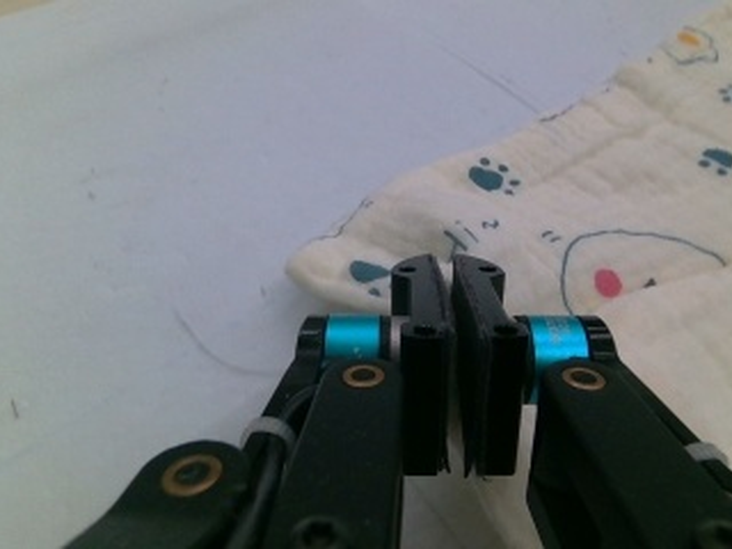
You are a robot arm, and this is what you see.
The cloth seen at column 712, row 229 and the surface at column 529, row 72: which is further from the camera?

the surface at column 529, row 72

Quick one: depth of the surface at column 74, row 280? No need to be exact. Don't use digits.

fifteen centimetres

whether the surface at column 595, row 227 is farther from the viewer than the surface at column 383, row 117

no

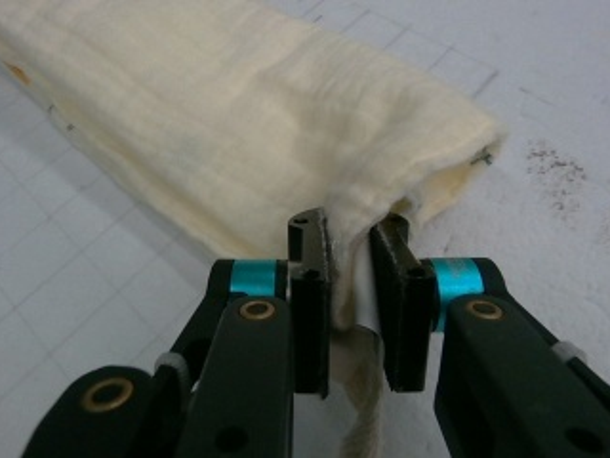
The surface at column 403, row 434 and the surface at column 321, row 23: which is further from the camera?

the surface at column 321, row 23

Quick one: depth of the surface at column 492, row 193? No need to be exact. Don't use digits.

thirteen centimetres

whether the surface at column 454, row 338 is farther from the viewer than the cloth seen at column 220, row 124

no

